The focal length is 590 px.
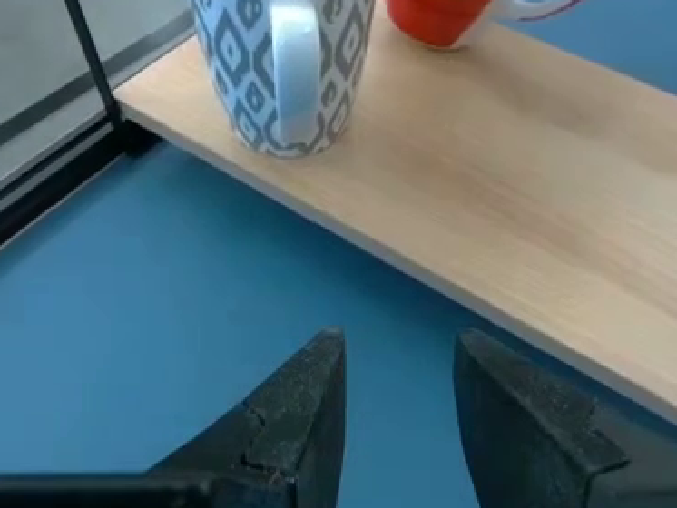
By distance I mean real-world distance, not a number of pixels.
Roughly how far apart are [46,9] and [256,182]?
7.571 feet

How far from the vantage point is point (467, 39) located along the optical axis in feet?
1.172

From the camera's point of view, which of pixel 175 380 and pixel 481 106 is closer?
pixel 175 380

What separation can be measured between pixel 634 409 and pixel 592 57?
0.279m

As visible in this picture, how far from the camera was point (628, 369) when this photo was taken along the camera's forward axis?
24.0 cm

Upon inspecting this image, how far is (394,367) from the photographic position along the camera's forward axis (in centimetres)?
29.0

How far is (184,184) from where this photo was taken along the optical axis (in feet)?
1.186

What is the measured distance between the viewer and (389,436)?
27.0 cm

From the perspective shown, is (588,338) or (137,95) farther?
(137,95)

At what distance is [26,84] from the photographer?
1915mm

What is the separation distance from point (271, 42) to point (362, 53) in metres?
0.052

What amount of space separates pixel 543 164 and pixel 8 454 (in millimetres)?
293

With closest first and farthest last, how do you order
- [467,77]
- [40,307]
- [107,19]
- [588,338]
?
[588,338], [40,307], [467,77], [107,19]

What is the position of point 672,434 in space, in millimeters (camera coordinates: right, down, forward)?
(156, 84, 271)

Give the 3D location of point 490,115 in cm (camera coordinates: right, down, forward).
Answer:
(8.6, -7.8, 32.8)

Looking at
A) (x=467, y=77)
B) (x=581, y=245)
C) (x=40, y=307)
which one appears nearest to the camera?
(x=581, y=245)

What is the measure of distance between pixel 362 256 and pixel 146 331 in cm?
12.1

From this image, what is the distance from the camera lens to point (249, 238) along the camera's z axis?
1.107 ft

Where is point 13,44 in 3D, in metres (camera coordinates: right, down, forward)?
(-1.129, -0.730, 2.041)

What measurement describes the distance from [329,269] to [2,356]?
0.170m

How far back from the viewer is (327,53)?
0.815 ft

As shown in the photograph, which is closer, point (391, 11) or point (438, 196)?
point (438, 196)

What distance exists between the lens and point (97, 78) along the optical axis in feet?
1.150
